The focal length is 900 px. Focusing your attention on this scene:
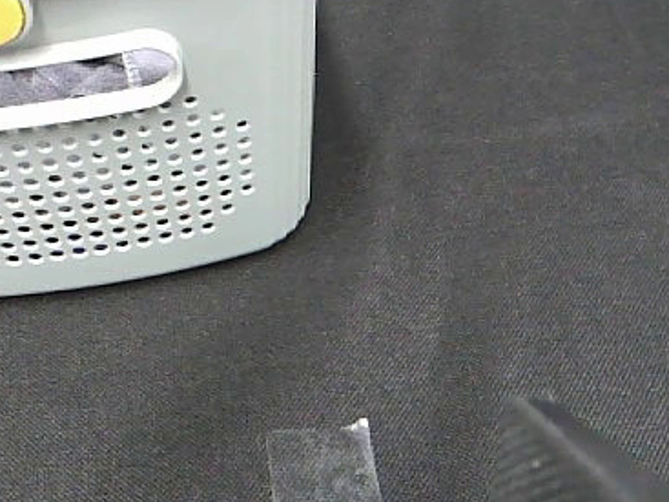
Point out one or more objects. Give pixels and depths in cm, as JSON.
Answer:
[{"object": "grey perforated basket", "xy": [72, 179], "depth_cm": 36.8}]

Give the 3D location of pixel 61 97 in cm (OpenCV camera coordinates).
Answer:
(-10.9, -6.1, 34.8)

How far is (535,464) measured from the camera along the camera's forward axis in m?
0.111

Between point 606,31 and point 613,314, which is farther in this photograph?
point 606,31

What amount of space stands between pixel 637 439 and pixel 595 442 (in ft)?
0.991

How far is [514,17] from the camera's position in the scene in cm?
56.5

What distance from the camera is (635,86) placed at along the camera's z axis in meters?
0.525

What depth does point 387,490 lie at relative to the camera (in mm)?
374

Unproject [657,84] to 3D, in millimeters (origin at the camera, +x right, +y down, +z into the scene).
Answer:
(178, -93, 526)

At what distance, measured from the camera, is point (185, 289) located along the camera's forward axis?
43.4cm

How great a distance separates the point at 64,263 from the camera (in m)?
0.410

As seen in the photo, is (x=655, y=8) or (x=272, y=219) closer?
(x=272, y=219)

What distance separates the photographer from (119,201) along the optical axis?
38.6 cm

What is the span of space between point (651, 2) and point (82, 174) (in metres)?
0.379

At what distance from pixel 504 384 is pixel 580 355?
0.038 metres

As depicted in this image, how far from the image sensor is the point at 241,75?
13.92 inches

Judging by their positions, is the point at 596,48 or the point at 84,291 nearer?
the point at 84,291

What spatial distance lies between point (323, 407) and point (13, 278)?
15.7cm
